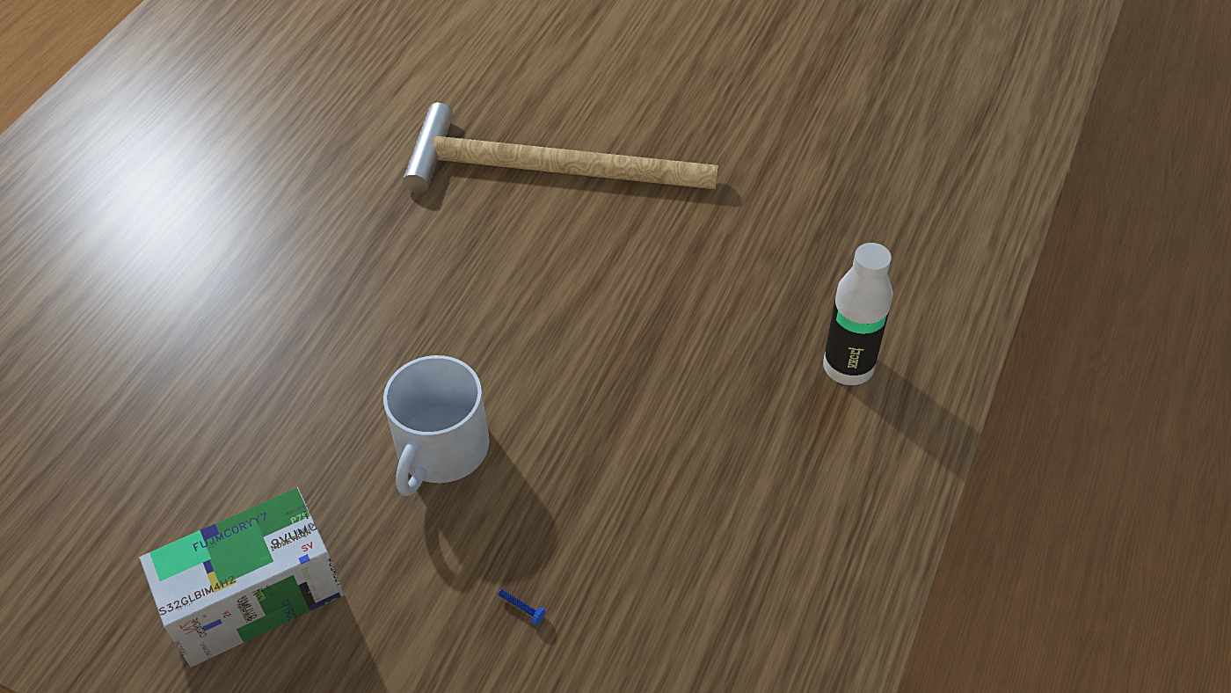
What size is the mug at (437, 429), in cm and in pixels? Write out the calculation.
Physical size ≈ 11.0 cm
Edges: (426, 356), (446, 482)
Size in the image = √((446 - 426)² + (482 - 356)²) = 128 px
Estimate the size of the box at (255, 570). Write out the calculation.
Physical size ≈ 12.9 cm
Edges: (160, 614), (322, 541)
Size in the image = √((322 - 160)² + (614 - 541)²) = 178 px
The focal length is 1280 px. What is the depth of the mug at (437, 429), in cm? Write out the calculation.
Distance from the camera = focal length × physical size / size in the image = 1280 × 11.0 / 128 = 110.0 cm
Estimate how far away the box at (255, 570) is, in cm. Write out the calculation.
Distance from the camera = focal length × physical size / size in the image = 1280 × 12.9 / 178 = 92.8 cm
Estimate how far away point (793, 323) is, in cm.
121.8
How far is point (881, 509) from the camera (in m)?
1.092
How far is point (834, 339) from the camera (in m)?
1.139
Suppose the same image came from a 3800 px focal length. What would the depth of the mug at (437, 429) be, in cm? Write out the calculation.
Distance from the camera = focal length × physical size / size in the image = 3800 × 11.0 / 128 = 326.6 cm
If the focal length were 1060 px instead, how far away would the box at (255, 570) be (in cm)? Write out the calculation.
Distance from the camera = focal length × physical size / size in the image = 1060 × 12.9 / 178 = 76.8 cm
